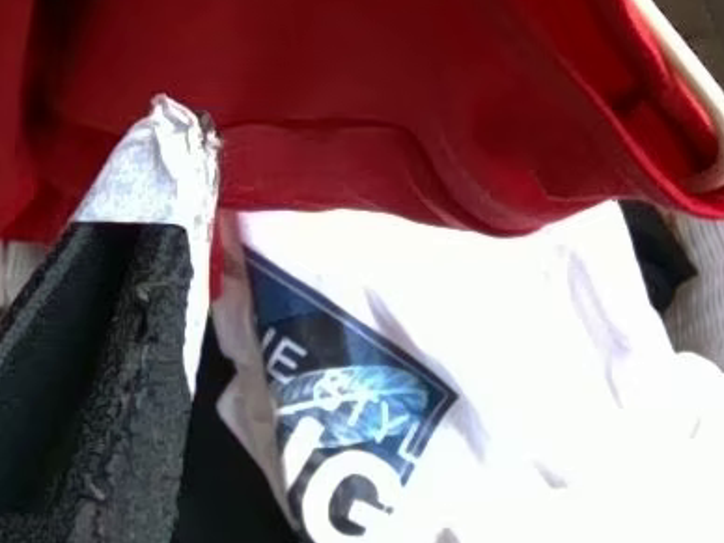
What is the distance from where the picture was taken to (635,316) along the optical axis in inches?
22.22

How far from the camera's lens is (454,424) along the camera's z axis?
0.558 m

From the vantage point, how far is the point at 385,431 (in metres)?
0.552

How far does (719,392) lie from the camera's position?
56.0 centimetres

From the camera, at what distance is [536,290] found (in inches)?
22.59

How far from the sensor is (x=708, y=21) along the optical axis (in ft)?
3.213

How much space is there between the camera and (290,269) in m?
0.547

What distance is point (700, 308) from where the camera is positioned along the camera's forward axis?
626 mm
